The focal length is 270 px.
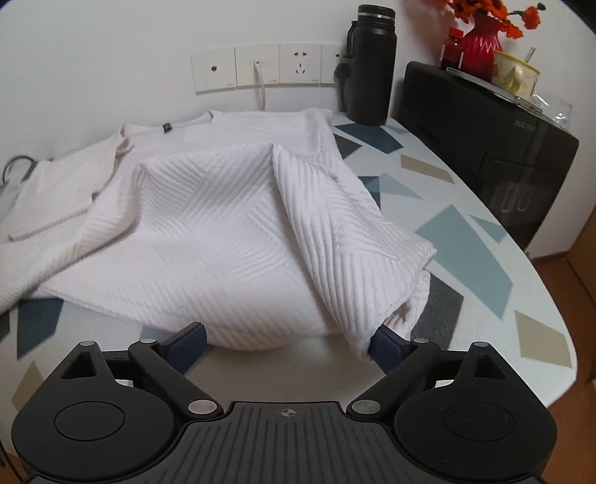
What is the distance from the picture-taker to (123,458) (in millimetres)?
37

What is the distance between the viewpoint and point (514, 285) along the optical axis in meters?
0.227

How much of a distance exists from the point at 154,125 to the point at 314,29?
1.303ft

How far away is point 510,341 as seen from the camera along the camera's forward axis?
0.184 m

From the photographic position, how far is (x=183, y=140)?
0.435 meters

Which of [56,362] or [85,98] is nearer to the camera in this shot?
[56,362]

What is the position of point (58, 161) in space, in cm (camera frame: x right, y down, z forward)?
(-48.9, -21.4, 43.6)

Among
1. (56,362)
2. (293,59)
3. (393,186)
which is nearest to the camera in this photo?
(56,362)

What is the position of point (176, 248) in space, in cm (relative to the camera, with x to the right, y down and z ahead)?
(-9.6, -1.0, 23.9)

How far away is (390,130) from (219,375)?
523mm

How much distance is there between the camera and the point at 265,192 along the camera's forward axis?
22.3 cm

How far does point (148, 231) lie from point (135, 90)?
0.428m

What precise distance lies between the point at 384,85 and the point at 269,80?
9.12 inches

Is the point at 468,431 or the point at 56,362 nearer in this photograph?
the point at 468,431

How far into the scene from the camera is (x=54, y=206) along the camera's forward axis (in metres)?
0.320

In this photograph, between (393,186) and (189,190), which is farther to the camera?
(393,186)

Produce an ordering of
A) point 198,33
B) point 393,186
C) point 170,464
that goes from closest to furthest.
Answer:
point 170,464 → point 393,186 → point 198,33

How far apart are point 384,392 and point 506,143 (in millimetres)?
433

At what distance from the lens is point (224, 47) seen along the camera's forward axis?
42.9cm

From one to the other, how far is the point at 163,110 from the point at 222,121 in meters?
0.160

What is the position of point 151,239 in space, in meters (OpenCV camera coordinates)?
(-0.127, -0.019, 0.250)

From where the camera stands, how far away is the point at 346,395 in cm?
17.1

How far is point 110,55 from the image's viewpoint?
0.381 meters
